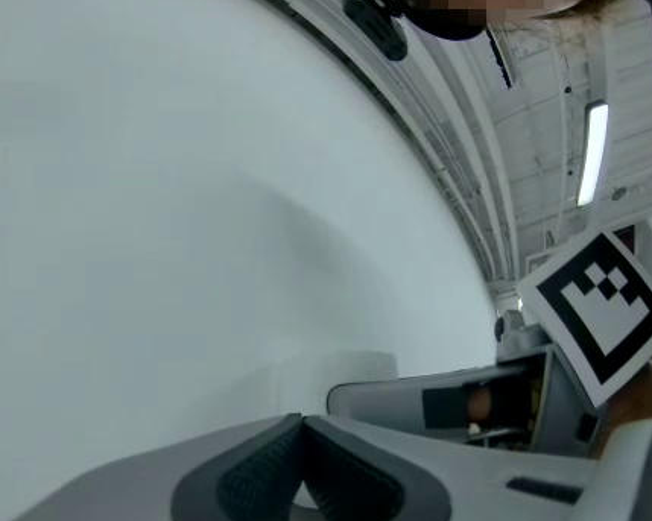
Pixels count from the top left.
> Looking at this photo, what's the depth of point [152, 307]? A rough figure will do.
128 mm
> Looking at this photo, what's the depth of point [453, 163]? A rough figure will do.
1686 mm
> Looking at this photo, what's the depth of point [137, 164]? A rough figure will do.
154 mm
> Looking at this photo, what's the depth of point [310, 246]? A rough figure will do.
279 mm
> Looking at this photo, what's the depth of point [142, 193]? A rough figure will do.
150 mm
